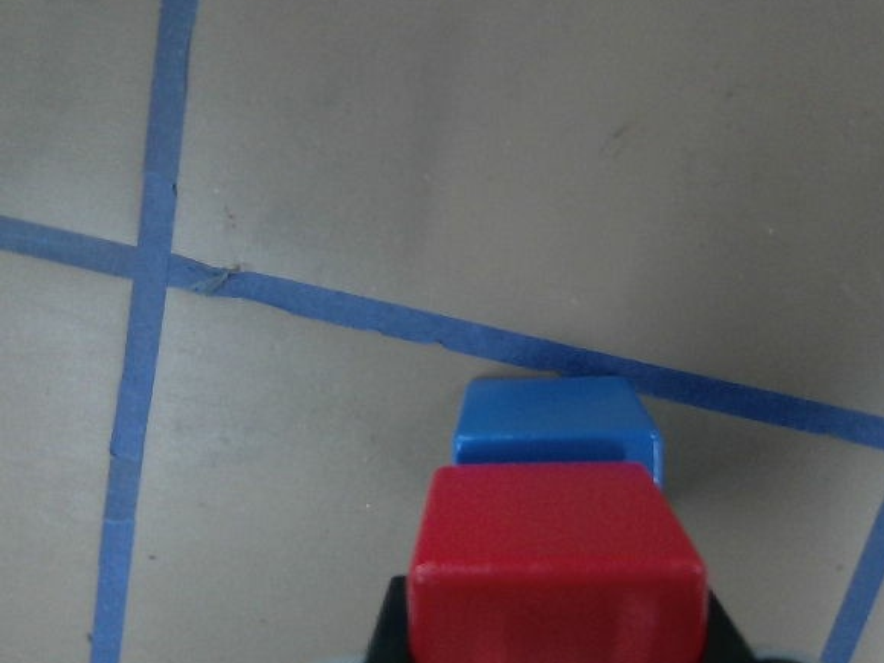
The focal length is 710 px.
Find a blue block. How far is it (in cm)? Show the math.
Pixel: (558, 425)
Edge pixels: (460, 412), (659, 434)
Apparent size = sqrt((659 - 460)^2 + (434 - 412)^2) = 200 px
Actual size ≈ 5.0 cm
Depth = focal length * actual size / apparent size = 710 * 5.0 / 200 = 17.8 cm
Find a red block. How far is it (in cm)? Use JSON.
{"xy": [558, 585], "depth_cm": 11.8}
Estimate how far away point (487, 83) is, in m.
0.194
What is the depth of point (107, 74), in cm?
19.6
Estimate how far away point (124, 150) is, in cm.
20.0
